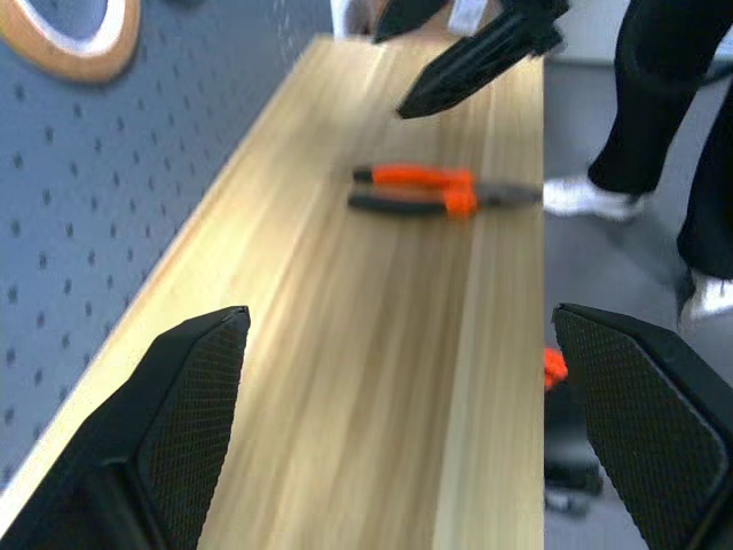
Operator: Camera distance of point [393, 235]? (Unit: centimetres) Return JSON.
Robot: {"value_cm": 37.9}
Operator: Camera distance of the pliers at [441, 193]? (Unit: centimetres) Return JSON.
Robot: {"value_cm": 37.7}
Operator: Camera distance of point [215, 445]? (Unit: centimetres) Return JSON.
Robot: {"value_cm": 7.9}
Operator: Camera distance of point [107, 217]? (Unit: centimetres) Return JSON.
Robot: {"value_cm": 30.0}
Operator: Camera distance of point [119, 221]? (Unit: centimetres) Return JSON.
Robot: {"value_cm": 31.3}
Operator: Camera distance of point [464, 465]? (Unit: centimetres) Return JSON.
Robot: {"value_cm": 26.7}
